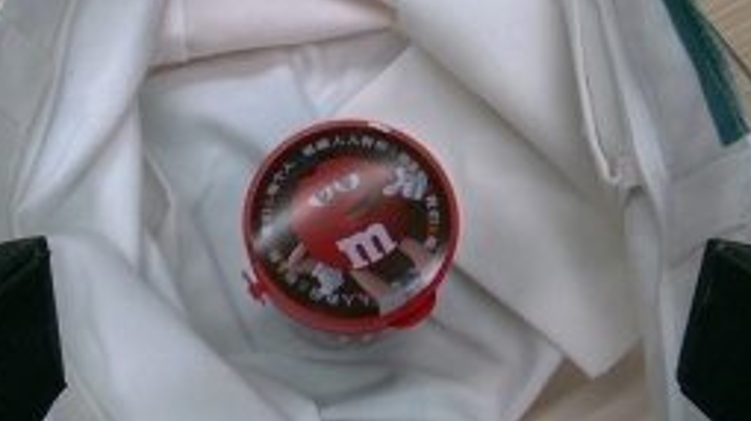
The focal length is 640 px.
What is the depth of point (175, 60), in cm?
27.0
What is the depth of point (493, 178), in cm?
26.2
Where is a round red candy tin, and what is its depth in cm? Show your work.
Position in the image: (351, 210)
Edge pixels: (351, 122), (351, 334)
Span in the image = 334 - 122 = 212 px
Real span: about 6.5 cm
Depth = focal length * real span / span in the image = 640 * 6.5 / 212 = 19.6 cm
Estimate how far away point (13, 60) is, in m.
0.21
